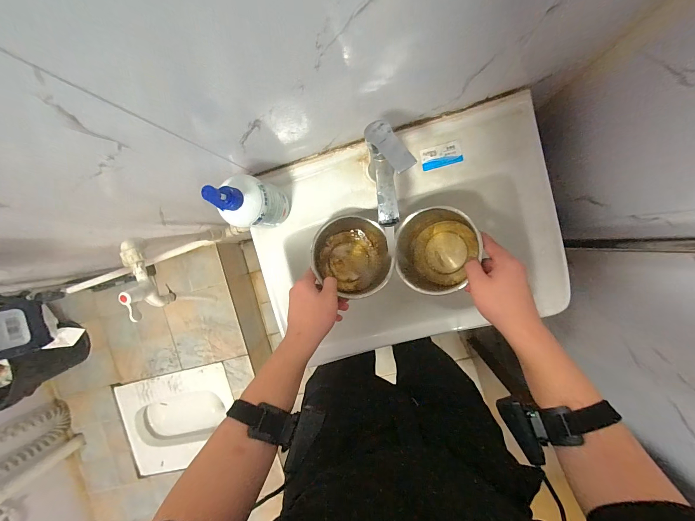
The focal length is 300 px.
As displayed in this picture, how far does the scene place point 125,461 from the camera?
128.7 cm

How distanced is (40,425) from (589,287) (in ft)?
6.191

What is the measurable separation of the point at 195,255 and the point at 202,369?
45.8 cm

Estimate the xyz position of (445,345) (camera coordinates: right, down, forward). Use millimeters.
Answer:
(423, 366, 1308)

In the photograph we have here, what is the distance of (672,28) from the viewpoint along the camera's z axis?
336 mm

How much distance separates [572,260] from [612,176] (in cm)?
21.7

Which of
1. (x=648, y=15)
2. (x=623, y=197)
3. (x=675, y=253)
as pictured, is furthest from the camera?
(x=623, y=197)

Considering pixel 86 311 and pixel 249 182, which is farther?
pixel 86 311

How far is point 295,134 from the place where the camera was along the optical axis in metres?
0.526

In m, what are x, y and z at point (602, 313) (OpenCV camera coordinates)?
(0.491, 0.102, 0.587)

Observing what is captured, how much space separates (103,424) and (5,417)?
0.306m

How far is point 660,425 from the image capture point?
0.507 metres

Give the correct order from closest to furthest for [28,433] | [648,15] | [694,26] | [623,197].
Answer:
1. [694,26]
2. [648,15]
3. [623,197]
4. [28,433]

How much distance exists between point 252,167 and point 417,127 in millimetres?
274

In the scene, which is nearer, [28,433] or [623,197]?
[623,197]

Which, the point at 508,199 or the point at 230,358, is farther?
the point at 230,358

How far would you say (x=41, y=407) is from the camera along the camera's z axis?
118.7 cm

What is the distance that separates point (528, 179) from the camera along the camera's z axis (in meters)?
0.490

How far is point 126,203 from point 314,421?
22.86 inches

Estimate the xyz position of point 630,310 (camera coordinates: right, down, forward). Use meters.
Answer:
(0.480, 0.085, 0.516)

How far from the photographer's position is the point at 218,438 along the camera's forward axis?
33.3 centimetres

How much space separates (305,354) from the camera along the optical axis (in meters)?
0.397

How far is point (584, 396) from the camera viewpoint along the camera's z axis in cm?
32.0
